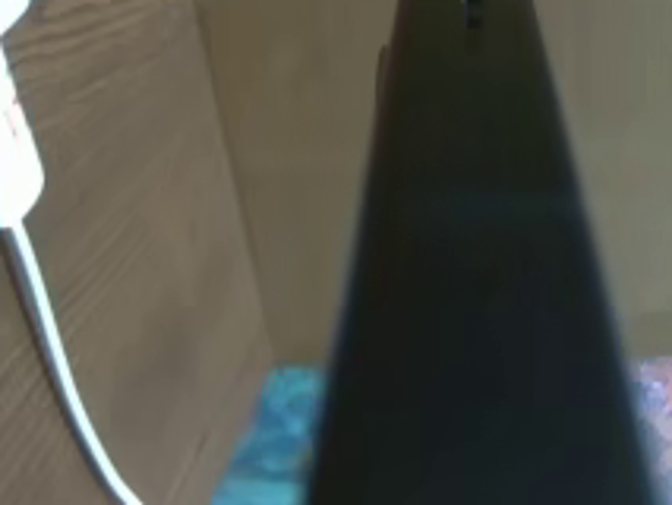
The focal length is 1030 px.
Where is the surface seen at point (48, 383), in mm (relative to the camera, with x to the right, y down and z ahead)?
(-172, 80, 651)

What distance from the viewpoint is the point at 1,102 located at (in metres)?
0.572

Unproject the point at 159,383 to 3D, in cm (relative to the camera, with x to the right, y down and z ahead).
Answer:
(-13.1, 10.0, 80.5)

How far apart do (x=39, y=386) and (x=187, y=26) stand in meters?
0.380

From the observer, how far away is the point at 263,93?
37.27 inches

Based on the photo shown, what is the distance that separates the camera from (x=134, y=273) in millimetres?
776

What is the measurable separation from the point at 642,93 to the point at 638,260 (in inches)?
6.48

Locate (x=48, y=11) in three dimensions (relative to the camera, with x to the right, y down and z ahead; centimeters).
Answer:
(-17.9, -15.3, 68.2)

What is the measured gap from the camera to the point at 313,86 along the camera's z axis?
933mm

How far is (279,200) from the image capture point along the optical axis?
99.3cm

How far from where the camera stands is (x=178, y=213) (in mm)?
859

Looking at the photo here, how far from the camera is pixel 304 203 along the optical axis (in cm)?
98.9

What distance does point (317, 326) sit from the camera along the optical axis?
1052mm

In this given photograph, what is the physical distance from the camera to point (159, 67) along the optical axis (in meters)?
0.836
